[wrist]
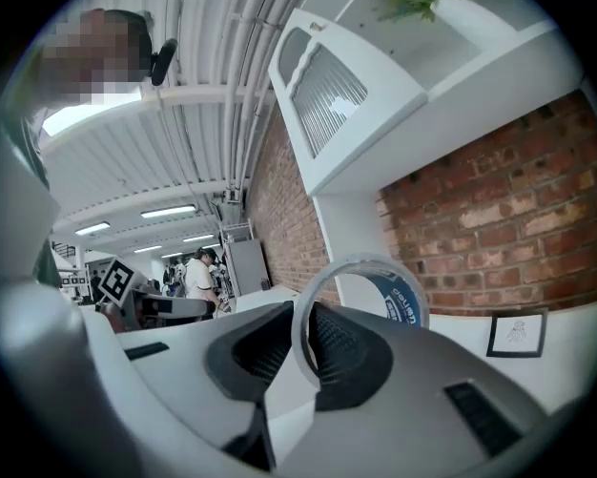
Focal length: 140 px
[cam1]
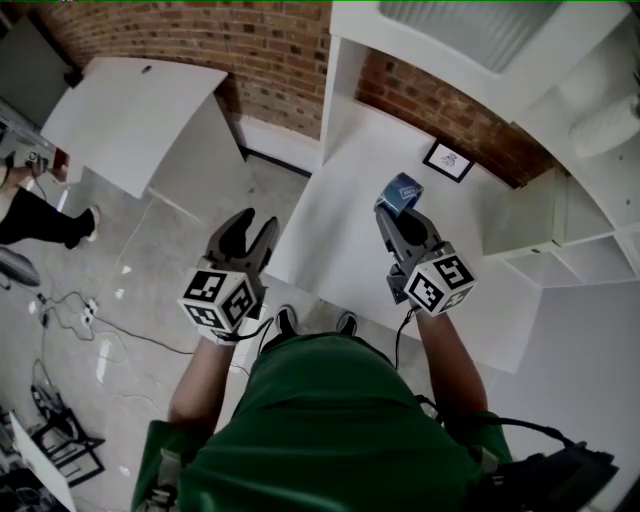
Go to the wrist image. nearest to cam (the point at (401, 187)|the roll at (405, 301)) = roll at (405, 301)
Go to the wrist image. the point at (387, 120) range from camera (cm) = 14
